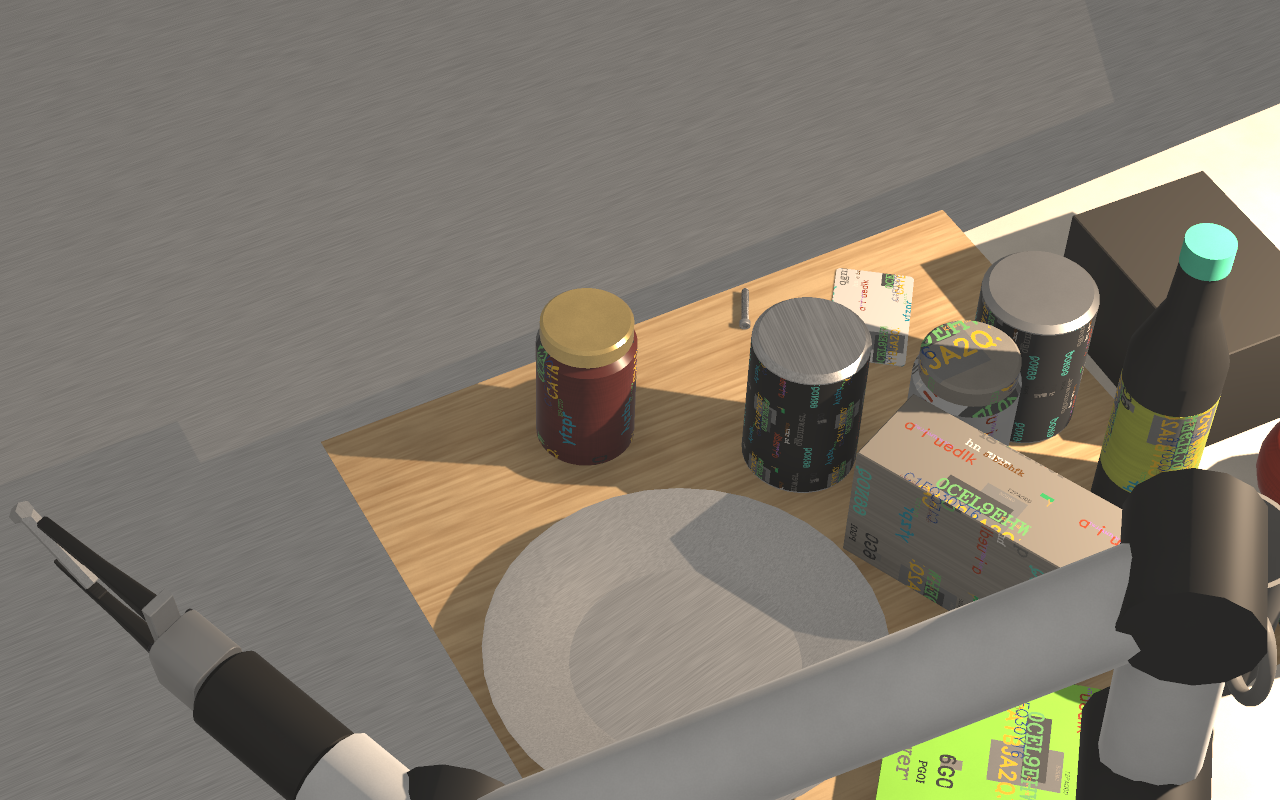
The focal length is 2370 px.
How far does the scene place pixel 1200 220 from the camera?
1561 millimetres

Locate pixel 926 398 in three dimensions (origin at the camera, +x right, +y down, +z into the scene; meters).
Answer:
(0.175, -0.001, 1.448)

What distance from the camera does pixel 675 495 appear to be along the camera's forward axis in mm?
1481

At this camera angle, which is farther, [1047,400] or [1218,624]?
[1047,400]

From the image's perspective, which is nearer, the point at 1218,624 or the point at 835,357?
the point at 1218,624

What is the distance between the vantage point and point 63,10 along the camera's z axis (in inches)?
117.55

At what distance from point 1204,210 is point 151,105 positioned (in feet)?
5.367

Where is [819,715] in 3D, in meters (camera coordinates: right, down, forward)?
(0.078, 0.137, 1.028)

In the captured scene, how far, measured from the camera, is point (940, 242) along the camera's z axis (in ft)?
5.483

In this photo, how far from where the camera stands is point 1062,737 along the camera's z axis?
4.473 feet

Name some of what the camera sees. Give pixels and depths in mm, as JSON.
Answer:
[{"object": "can", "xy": [1042, 333], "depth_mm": 1465}, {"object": "card", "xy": [879, 309], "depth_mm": 1624}]

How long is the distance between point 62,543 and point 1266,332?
768 millimetres

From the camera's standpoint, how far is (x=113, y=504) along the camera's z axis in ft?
8.035

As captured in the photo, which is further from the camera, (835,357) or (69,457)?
(69,457)

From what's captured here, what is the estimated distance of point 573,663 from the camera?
141.3cm

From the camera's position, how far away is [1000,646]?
3.337 feet

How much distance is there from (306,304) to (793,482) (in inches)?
49.31

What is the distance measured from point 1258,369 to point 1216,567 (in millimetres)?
546
